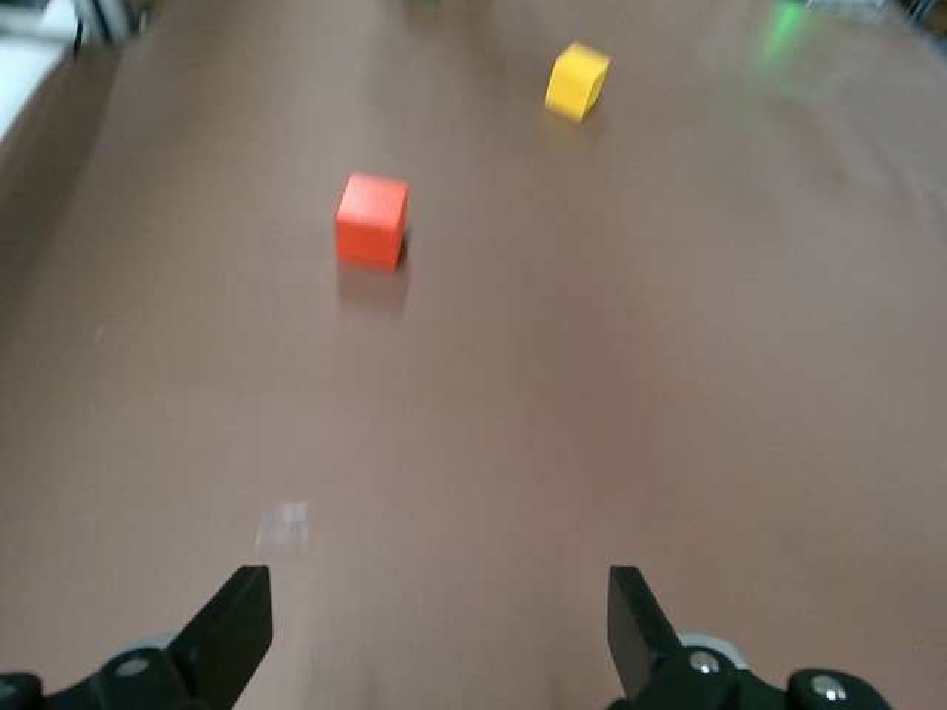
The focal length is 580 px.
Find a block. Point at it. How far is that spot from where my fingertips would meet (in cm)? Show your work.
Where the fingertips would meet: pixel (442, 578), depth ≈ 16.4 cm
Block: pixel (580, 67), depth ≈ 61.7 cm
Forward = object depth - fingertip depth = 61.7 - 16.4 = 45.3 cm
Right of the fingertips ≈ 12.1 cm
Down from the fingertips ≈ -38.1 cm
Distance = √(forward² + right² + down²) = √(45.3² + 12.1² + (-38.1)²) = 60.4 cm
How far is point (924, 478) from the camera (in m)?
0.450
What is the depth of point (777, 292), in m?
0.545
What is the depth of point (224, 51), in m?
0.617
